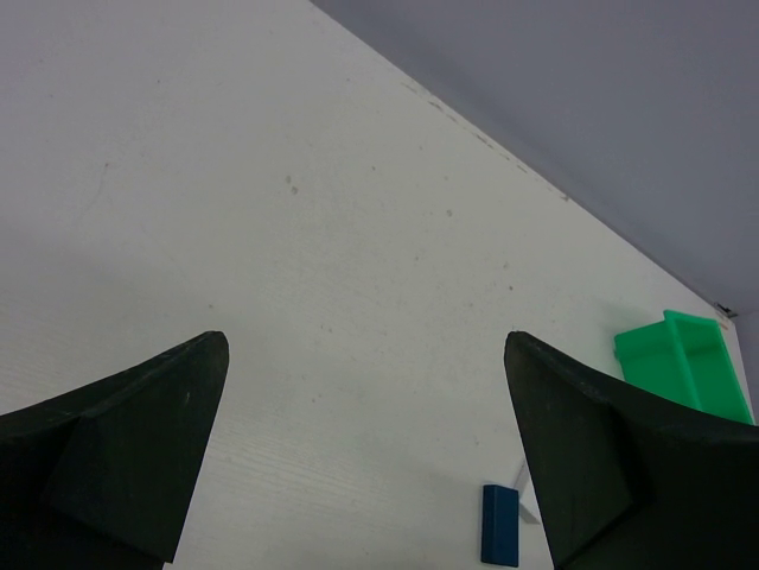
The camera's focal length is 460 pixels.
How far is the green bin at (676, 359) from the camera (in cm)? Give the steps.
Actual size ~ 15.3 cm
Opposite edges: (614, 339), (734, 373)
Size in pixels = sqrt((734 - 614)**2 + (373 - 339)**2) = 125 px
Depth = focal length * actual size / size in pixels = 460 * 15.3 / 125 = 56.3 cm
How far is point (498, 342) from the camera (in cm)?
48.6
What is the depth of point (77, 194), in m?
0.31
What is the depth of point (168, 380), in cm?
10.9
